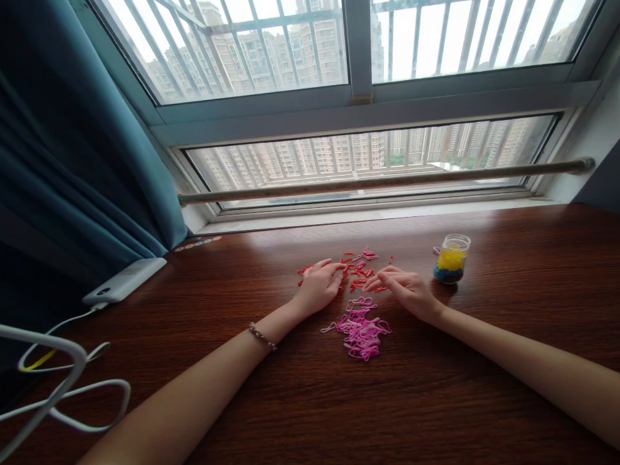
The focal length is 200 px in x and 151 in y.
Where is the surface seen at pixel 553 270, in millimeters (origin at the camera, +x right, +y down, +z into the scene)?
(447, 94, 308)

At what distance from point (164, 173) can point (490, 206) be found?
94.5 cm

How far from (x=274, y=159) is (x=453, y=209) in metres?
1.46

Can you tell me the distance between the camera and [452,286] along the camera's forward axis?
33.4cm

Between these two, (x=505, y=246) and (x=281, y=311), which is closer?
(x=281, y=311)

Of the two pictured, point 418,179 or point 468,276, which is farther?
point 418,179

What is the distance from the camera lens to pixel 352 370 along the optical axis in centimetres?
25.4

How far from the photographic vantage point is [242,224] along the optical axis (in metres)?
0.74

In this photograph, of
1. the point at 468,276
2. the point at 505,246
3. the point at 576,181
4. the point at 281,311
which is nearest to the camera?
the point at 281,311

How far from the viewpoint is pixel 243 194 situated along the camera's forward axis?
608 millimetres

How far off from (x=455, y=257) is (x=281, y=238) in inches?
17.80

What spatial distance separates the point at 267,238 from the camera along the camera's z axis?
62.9cm

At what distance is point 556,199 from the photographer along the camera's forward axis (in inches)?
20.62

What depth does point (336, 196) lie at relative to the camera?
0.73 metres

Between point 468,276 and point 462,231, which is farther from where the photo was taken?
point 462,231

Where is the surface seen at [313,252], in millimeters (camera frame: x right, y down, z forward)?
(10, 65, 515)

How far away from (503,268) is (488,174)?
361 millimetres

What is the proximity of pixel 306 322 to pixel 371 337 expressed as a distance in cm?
10.6

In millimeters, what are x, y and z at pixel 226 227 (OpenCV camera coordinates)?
(-281, -23, 741)

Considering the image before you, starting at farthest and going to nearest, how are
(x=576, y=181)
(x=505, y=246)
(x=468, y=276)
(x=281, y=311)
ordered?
1. (x=576, y=181)
2. (x=505, y=246)
3. (x=468, y=276)
4. (x=281, y=311)

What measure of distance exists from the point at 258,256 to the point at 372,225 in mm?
340

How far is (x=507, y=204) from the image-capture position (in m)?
0.57

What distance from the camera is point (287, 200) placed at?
2.517ft
